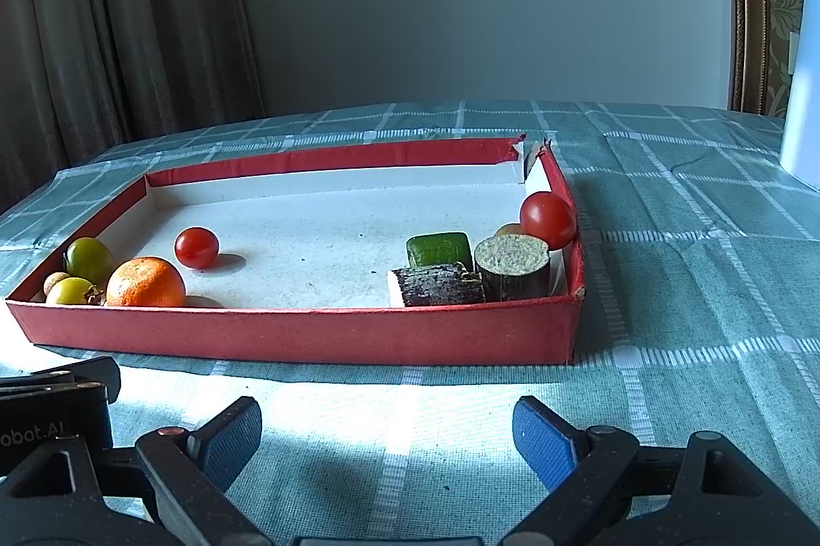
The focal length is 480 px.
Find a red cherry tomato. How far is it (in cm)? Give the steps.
Pixel: (197, 248)
Edge pixels: (196, 226), (196, 270)
Span in pixels = 270 - 226 = 44 px
Physical span ≈ 2.6 cm
Depth = focal length × physical span / span in pixels = 480 × 2.6 / 44 = 28.4 cm
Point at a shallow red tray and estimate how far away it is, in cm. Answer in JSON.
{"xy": [297, 333], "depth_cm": 19.0}
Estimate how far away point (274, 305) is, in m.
0.244
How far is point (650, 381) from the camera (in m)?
0.171
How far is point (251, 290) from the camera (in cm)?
25.7
